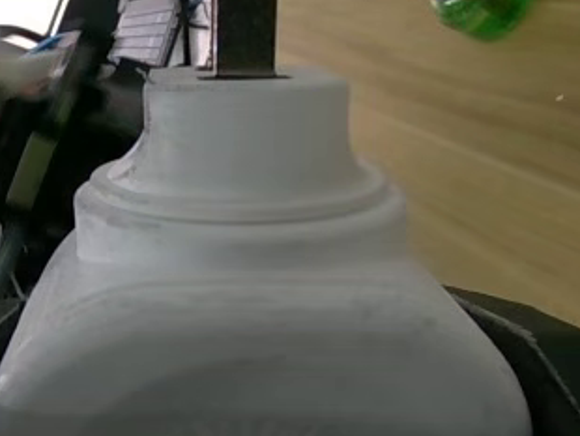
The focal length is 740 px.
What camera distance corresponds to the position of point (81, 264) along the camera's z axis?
0.246 ft

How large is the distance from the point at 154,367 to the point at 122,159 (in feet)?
0.085

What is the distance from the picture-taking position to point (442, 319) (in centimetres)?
7.2

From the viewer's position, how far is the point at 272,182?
72 mm

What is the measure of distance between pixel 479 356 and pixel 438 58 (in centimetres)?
39.3

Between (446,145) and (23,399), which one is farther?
(446,145)

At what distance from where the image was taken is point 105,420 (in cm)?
6.6

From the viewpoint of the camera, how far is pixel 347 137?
77 mm

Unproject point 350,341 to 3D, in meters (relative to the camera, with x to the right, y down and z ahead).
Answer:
(0.005, 0.011, 0.069)

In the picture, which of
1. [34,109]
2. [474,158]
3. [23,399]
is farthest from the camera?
[474,158]

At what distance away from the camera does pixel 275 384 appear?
0.225ft

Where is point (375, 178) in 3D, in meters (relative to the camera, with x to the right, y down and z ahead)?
(0.009, -0.004, 0.080)

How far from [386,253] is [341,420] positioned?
1.7 cm

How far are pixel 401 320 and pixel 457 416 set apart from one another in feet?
0.035

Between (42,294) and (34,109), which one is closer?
(42,294)

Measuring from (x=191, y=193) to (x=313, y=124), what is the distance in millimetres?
14

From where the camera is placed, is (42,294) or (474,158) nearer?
(42,294)

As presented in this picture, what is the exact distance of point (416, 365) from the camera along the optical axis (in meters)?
0.070

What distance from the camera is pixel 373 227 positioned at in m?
0.074

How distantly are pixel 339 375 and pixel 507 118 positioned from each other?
0.336 meters

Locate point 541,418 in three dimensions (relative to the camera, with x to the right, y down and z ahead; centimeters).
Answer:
(2.4, 2.0, 7.6)

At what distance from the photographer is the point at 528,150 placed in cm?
36.5

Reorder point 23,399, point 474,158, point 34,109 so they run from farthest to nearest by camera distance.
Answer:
point 474,158, point 34,109, point 23,399
